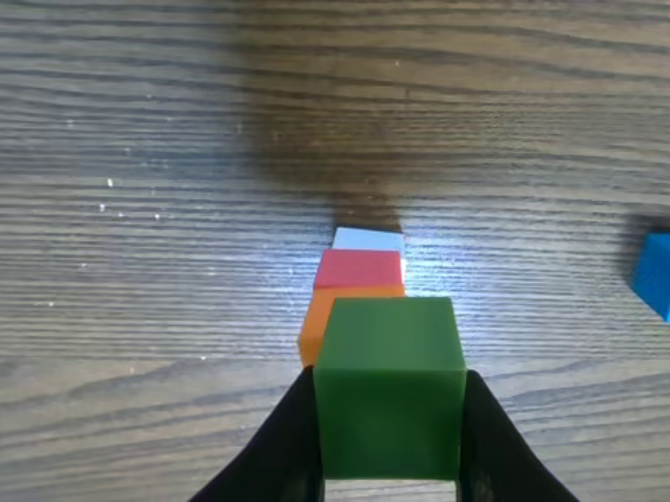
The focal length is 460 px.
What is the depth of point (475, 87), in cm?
16.1
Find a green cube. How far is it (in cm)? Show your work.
Pixel: (388, 371)
Opposite edges: (316, 388), (464, 388)
Size in the image = 464 - 316 = 148 px
Actual size ≈ 2.7 cm
Distance from the camera = focal length · actual size / size in the image = 460 · 2.7 / 148 = 8.4 cm
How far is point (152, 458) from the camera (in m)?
0.221
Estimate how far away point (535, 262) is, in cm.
18.6
